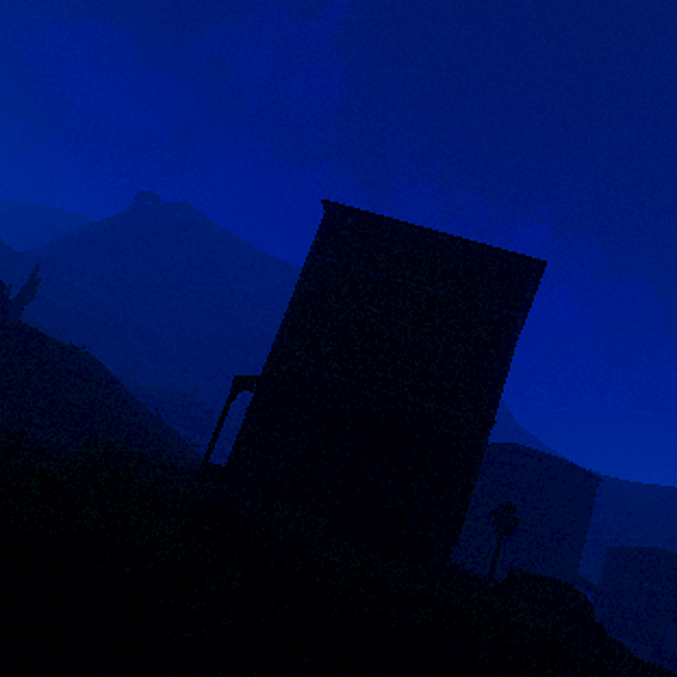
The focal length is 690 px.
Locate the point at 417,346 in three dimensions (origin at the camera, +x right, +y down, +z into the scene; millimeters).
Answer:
(2805, 254, 23992)

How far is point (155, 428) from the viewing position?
1711 inches

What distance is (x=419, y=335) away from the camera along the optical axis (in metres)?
24.1

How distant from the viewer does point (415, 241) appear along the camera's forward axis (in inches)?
989

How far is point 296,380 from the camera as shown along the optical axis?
2426 cm

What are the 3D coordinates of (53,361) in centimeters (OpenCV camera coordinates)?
(-1497, 121, 3912)

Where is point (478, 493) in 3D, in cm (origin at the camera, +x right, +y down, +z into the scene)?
(1028, 1130, 4973)

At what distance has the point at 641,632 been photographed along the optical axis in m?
47.4

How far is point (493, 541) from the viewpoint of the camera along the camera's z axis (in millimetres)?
47709

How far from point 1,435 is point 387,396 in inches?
450

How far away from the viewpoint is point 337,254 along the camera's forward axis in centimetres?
2540

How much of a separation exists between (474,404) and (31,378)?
934 inches

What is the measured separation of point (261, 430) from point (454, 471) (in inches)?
262

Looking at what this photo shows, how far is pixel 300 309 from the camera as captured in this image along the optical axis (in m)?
25.0

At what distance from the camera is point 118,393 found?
43.0 m
